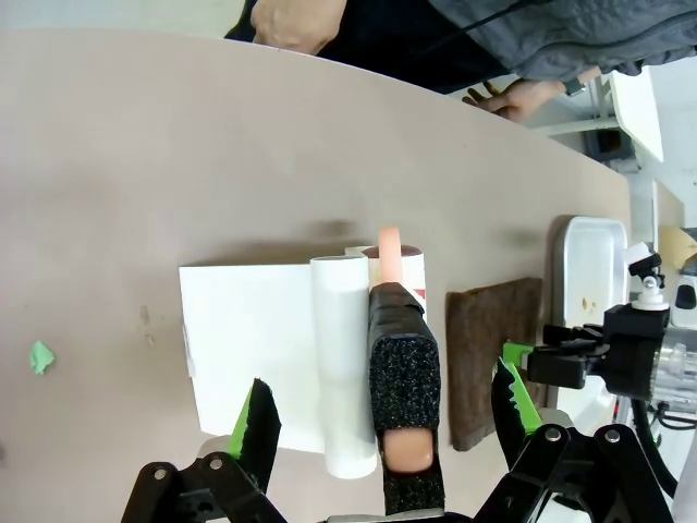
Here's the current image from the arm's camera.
I want the one farther from the camera, the point at (x=323, y=477) or the point at (x=646, y=478).
point at (x=323, y=477)
Camera-to-point at (x=36, y=167) range in inches? Roughly is fine. Just the number.
6
In terms of depth, which comes first from the camera: the point at (x=627, y=59) or the point at (x=193, y=96)?
point at (x=193, y=96)
How much farther away does the point at (x=308, y=168) sit than the point at (x=197, y=178) in inches? Roughly is fine. Just the number.
2
Please estimate how far the point at (x=36, y=167) lies from the point at (x=627, y=59). Report lengths in inches. Roughly is fine. Just the number.
20
How far are the point at (x=308, y=168) and the point at (x=646, y=478) from each other in inches? Roughly is fine. Just the number.
10
